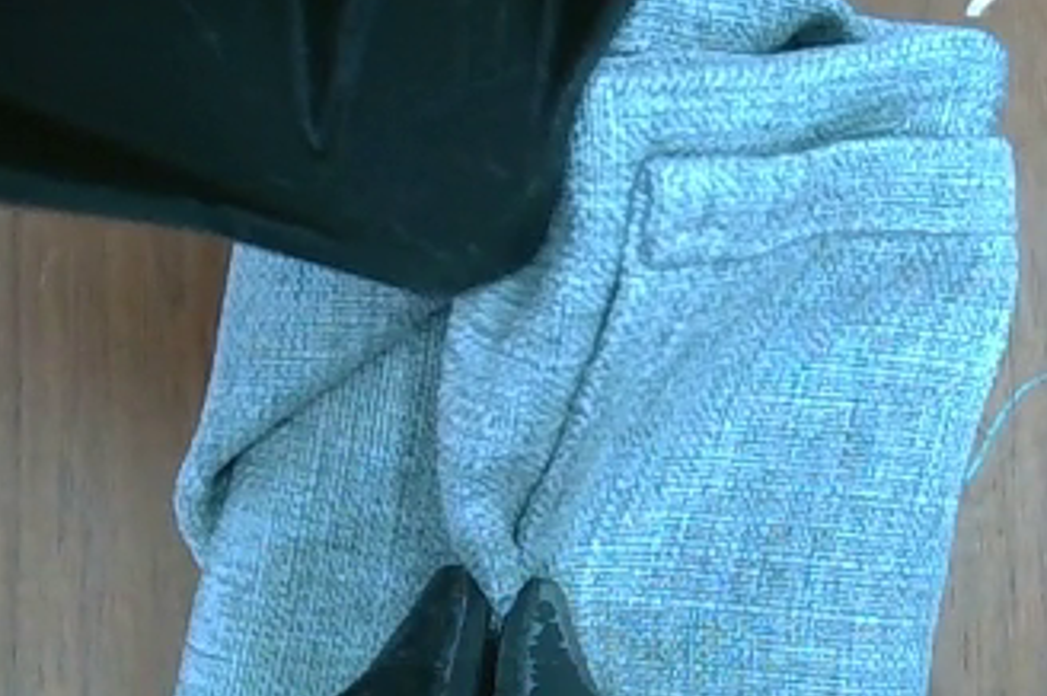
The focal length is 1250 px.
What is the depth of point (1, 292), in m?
0.165
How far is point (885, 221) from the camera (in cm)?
14.0
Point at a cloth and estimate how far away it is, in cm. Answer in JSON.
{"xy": [700, 419], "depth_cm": 14.1}
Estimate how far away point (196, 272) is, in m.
0.166
